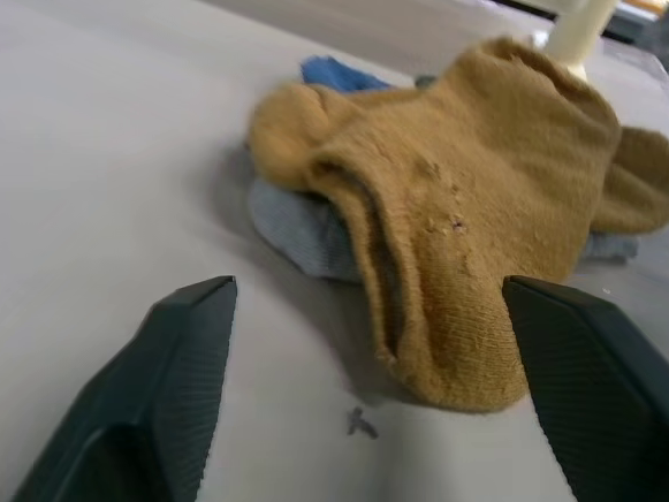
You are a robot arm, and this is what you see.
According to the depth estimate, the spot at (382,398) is 11.5 cm from the camera.
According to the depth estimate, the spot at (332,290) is 14.0 cm from the camera.
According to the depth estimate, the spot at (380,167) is 13.1 cm from the camera.
